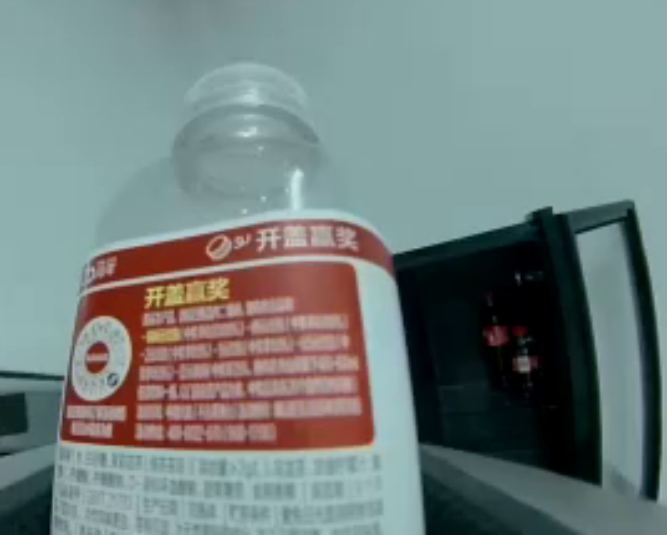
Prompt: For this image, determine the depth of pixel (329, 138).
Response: Roughly 122.3 cm.

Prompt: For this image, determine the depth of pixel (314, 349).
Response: Roughly 6.7 cm.

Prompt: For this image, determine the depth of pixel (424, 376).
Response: Roughly 104.0 cm.

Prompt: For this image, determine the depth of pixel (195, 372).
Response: Roughly 6.5 cm.

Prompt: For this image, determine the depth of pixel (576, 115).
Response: Roughly 96.2 cm.

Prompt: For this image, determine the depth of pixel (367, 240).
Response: Roughly 8.1 cm.

